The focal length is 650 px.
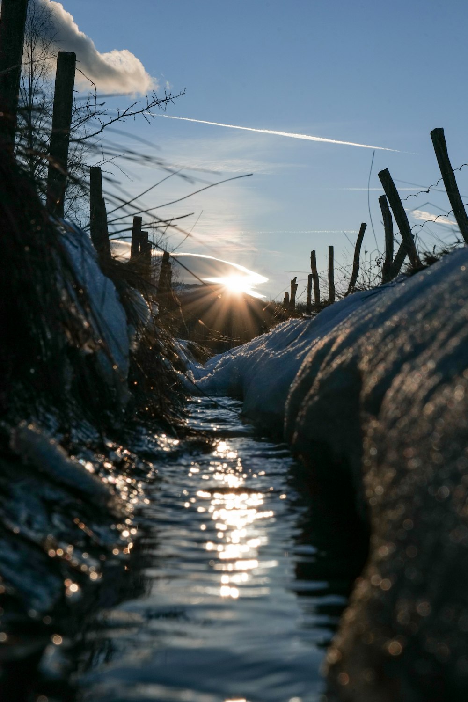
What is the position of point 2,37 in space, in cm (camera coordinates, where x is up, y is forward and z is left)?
(259, 541, 192)

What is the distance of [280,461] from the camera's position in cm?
338

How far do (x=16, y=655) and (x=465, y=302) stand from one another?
4.62ft

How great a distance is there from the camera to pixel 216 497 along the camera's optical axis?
2557 millimetres

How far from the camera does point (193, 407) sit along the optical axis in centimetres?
588

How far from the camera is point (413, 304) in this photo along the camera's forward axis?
2283mm

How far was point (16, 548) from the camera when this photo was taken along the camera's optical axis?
151 centimetres

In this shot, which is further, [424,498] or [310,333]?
[310,333]

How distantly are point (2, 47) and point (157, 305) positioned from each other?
280cm

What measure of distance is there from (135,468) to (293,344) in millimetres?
2654

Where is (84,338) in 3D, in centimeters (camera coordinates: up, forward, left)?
(4, 225, 51)

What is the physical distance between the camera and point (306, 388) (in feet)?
11.0

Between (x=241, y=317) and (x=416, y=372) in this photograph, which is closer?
(x=416, y=372)

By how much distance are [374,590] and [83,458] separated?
4.58 ft

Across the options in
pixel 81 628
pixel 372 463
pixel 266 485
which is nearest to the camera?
pixel 81 628

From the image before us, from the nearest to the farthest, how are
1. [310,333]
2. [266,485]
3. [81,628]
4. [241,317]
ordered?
[81,628], [266,485], [310,333], [241,317]

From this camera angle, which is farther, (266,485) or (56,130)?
(266,485)

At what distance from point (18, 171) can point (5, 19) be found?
12.8ft

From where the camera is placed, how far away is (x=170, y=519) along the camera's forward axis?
226 centimetres

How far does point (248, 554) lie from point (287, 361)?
3.03m

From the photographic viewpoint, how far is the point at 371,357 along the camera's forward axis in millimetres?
2262

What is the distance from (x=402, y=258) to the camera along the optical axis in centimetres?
775

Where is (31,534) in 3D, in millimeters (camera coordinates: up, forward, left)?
(-451, 1611, 500)
